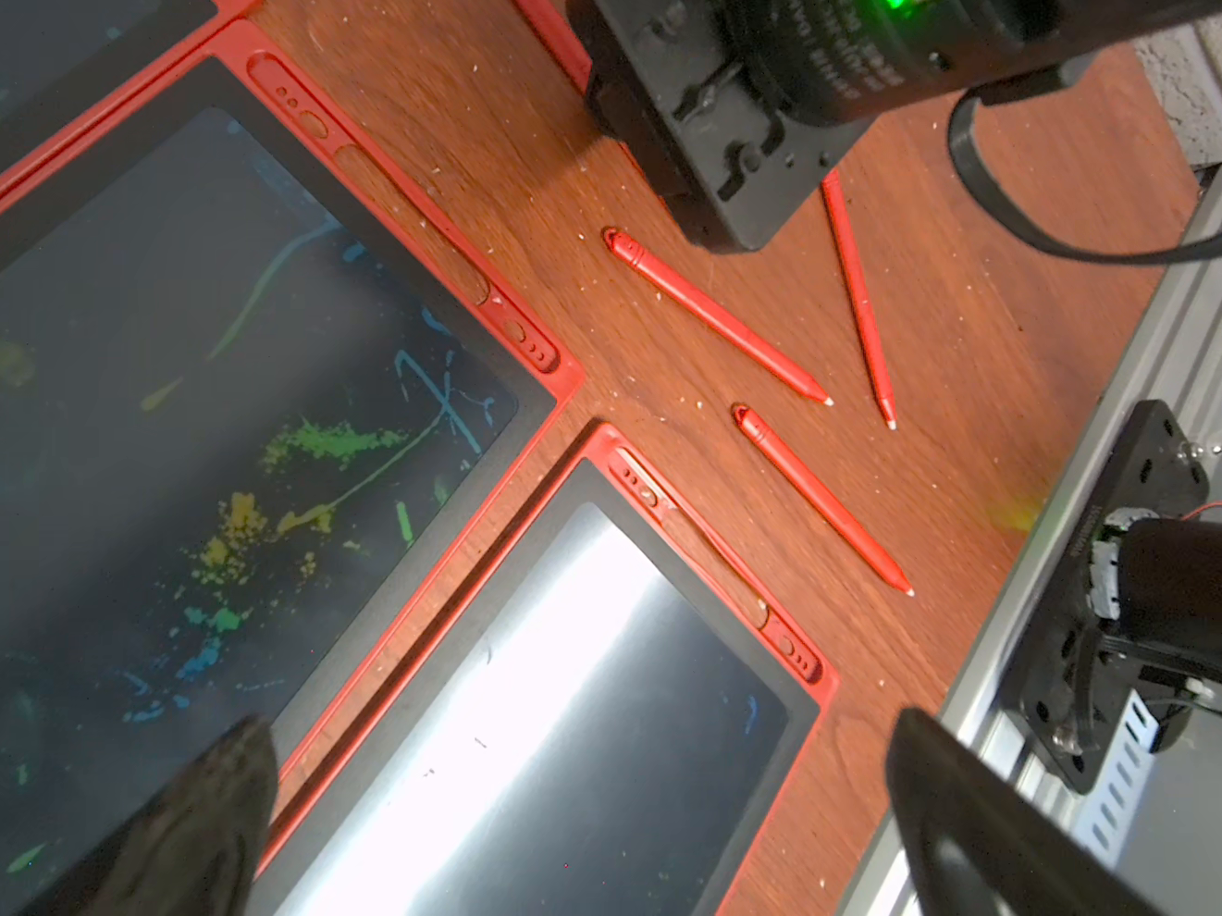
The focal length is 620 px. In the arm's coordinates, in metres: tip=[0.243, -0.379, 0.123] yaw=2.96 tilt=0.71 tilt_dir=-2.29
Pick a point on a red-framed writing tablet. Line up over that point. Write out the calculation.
Red-framed writing tablet: pixel (98, 431)
Spot straight below the gripper: (451, 595)
Gap right in the image: about -0.091 m
Gap up in the image: about 0.045 m
Image right, in the arm's axes = (cos(yaw), sin(yaw)) = (cos(2.96), sin(2.96)) = (-0.984, 0.181)
Image up, in the arm's axes = (-sin(yaw), cos(yaw)) = (-0.181, -0.984)
Move = gap right * image right + gap up * image up = -0.091 * (-0.984, 0.181) + 0.045 * (-0.181, -0.984) = (0.081, -0.061) m
Goal = tip + move = (0.243, -0.379) + (0.081, -0.061) = (0.324, -0.440) m
Length of the move = sqrt(0.081^2 + (-0.061)^2) = 0.101 m
Lined up before moving (within 0.02 m)? 0.101 >= 0.02, so no
